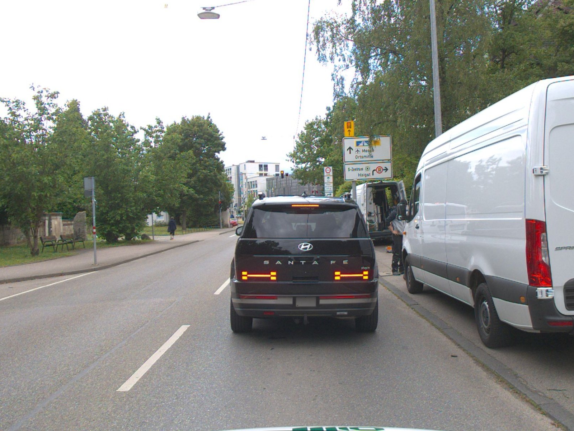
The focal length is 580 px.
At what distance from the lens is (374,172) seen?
23.9 metres

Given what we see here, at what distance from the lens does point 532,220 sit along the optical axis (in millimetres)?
5133

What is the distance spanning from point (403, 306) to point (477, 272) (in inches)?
109

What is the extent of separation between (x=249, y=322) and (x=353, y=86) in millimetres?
20141

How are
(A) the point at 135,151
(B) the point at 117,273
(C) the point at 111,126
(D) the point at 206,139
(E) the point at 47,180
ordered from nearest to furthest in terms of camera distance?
(B) the point at 117,273 < (E) the point at 47,180 < (C) the point at 111,126 < (A) the point at 135,151 < (D) the point at 206,139

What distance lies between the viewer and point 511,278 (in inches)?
226

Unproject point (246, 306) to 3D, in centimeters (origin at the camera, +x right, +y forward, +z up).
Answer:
(-47, 671, -100)

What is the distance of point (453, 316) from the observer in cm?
823

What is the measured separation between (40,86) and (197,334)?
61.9 ft

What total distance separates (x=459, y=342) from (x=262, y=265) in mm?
2521

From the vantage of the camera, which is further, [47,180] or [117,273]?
[47,180]

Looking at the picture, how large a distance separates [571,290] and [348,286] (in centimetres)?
244

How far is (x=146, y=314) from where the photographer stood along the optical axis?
902 centimetres

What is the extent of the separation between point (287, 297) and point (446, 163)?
318cm

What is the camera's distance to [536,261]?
5.12 metres

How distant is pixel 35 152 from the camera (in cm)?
2395

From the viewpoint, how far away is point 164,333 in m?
7.44

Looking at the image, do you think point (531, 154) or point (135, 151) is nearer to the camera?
point (531, 154)

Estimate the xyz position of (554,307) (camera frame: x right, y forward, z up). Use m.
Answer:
(2.31, 4.92, -0.76)

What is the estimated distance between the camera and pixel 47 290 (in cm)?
1391

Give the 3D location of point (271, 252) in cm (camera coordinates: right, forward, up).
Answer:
(-18, 670, -41)

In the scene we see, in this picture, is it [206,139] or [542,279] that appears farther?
[206,139]

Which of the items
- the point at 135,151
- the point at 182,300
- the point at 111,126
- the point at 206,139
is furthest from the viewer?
the point at 206,139
